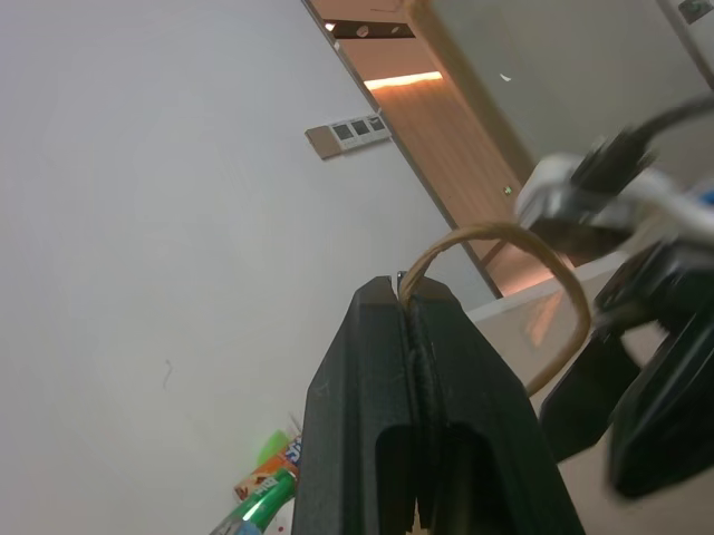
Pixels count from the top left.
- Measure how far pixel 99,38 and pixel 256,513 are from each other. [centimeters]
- 92.2 cm
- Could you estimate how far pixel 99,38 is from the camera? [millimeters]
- 868 mm
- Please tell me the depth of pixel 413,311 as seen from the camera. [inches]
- 3.0 in
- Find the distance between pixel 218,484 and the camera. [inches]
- 26.8 in
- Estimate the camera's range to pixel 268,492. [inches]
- 22.1 in
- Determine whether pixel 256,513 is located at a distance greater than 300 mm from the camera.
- yes
